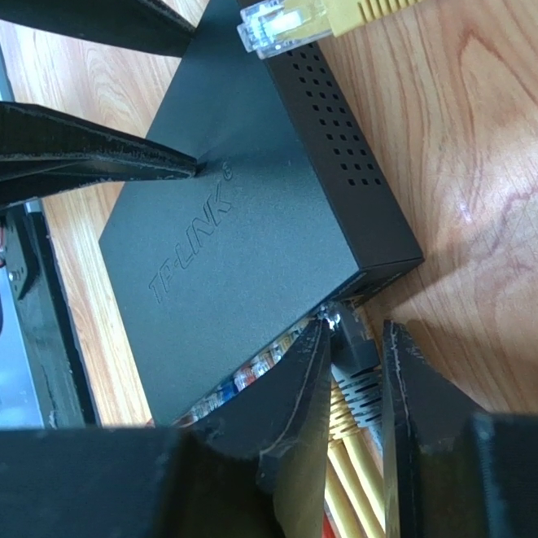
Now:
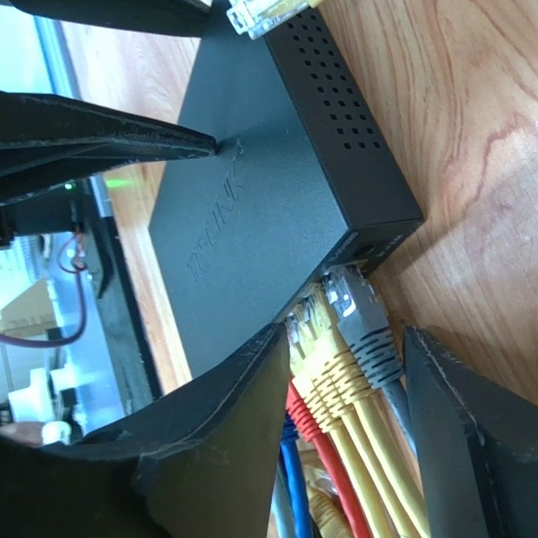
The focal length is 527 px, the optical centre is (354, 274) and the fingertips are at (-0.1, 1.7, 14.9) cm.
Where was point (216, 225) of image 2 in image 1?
[191, 247]
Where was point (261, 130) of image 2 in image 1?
[255, 157]
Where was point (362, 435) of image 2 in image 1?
[350, 472]
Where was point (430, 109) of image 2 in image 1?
[446, 159]
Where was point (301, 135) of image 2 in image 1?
[306, 168]
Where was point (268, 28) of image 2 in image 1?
[279, 50]
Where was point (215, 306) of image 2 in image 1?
[183, 330]
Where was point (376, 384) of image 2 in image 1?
[363, 423]
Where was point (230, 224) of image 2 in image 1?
[209, 248]
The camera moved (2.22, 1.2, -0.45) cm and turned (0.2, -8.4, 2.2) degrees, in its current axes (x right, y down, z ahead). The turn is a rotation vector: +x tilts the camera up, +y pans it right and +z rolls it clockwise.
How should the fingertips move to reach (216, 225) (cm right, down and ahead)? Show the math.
Match in image 1: (191, 247)
Lens distortion: small
Corrected for the turn = (191, 247) rotated by (-0.2, 8.4, -2.2) degrees = (272, 254)
Parallax in x = 272 − 216 = 56 px
Pixels from centre = 272 − 354 = -82 px
Depth = (focal length × move right − pixels from centre × move ahead) / parallax = (527 × 2.22 − (-82) × (-0.45)) / 56 = (1169.94 − 36.9) / 56 = 1133.04 / 56 = 20.2 cm
Right of the camera = (x − centre x) × depth / focal length = (216 − 354) × 20.2 / 527 = -5.3 cm
Down from the camera = (y − centre y) × depth / focal length = (225 − 274) × 20.2 / 527 = -1.9 cm
From the fingertips = (right, down, depth) − fingertips = (-5.3, -1.9, 20.2) − (-0.1, 1.7, 14.9) = (-5.2, -3.6, 5.3) cm
Between the fingers? no
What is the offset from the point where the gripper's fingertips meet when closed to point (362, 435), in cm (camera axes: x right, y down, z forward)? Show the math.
Match in image 1: (350, 472)
Lens distortion: small
Corrected for the turn = (350, 472) rotated by (-0.2, 8.4, -2.2) degrees = (436, 475)
Parallax in x = 436 − 362 = 74 px
Pixels from centre = 436 − 354 = 82 px
Depth = (focal length × move right − pixels from centre × move ahead) / parallax = (527 × 2.22 − 82 × (-0.45)) / 74 = (1169.94 − (-36.9)) / 74 = 1206.84 / 74 = 16.3 cm
Right of the camera = (x − centre x) × depth / focal length = (362 − 354) × 16.3 / 527 = 0.2 cm
Down from the camera = (y − centre y) × depth / focal length = (435 − 274) × 16.3 / 527 = 5.0 cm
From the fingertips = (right, down, depth) − fingertips = (0.2, 5.0, 16.3) − (-0.1, 1.7, 14.9) = (0.3, 3.3, 1.4) cm
Between the fingers? no
